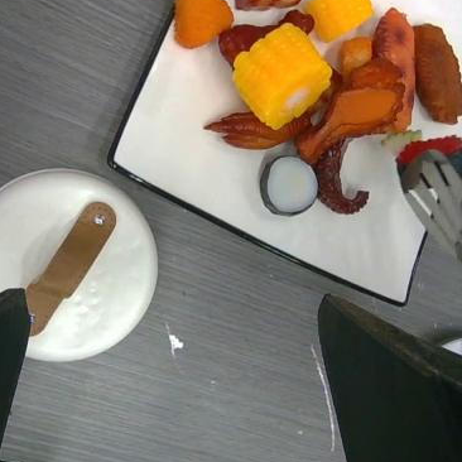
required lateral move for the white plate @ column 369, row 250: right
lateral correction for the food @ column 438, row 78: right
hand lateral shift for the brown handle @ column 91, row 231 (cm; use signs: + is right): -4.5
axial distance tip to the brown handle (cm): 9.1
